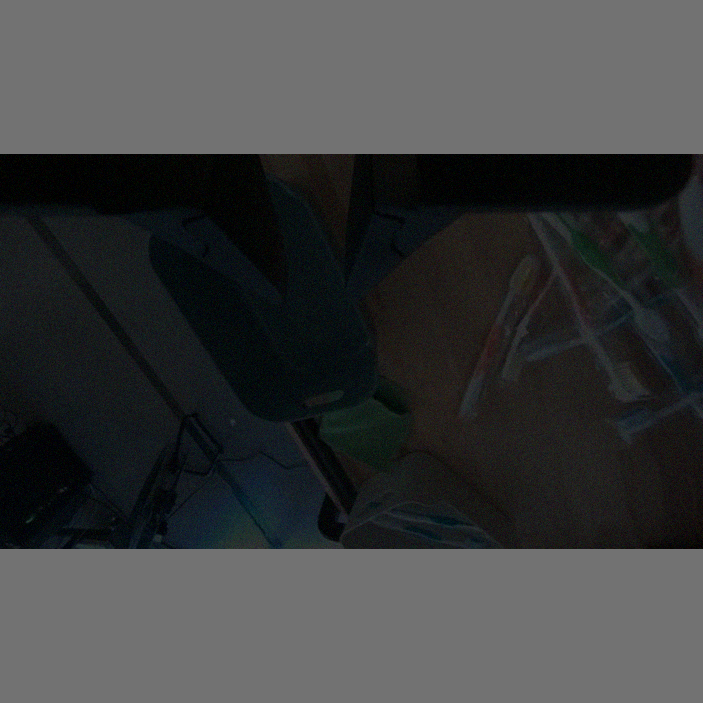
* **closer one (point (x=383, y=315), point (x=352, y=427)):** point (x=383, y=315)
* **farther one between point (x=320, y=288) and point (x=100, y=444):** point (x=100, y=444)
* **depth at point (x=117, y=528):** 2516 mm
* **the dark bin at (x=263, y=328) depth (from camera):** 386 mm
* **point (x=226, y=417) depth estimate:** 1751 mm
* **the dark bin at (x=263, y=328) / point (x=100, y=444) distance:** 2346 mm
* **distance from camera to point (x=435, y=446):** 415 mm
